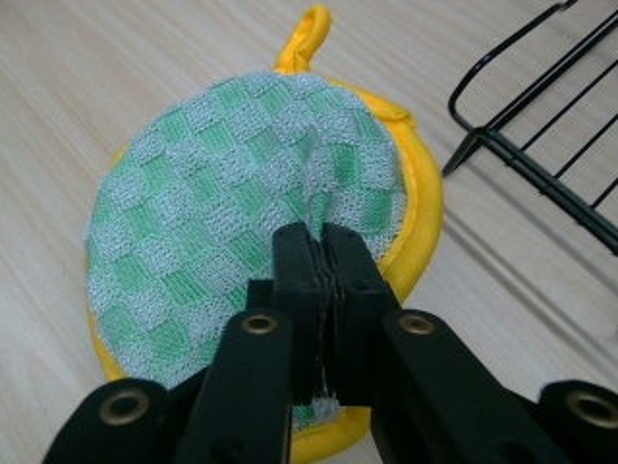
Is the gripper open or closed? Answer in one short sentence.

The gripper is closed, with its jaws pinching some fabric.

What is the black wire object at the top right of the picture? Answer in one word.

Rack

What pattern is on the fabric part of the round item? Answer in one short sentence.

It has a checked pattern of green and pale grey-blue squares.

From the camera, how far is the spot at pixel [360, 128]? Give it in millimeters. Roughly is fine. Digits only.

130

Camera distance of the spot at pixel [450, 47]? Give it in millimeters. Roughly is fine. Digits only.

255

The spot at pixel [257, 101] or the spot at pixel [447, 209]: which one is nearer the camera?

spot at pixel [257, 101]

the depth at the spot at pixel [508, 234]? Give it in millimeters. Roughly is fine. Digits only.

212

